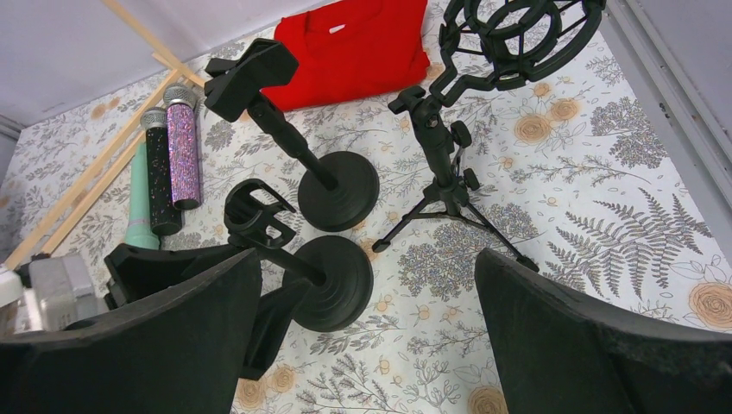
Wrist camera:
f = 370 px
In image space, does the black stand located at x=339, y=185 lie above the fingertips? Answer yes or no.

Yes.

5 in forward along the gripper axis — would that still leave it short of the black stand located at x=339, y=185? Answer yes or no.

Yes

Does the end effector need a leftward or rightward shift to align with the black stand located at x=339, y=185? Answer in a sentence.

The black stand located at x=339, y=185 lies to the gripper's left.

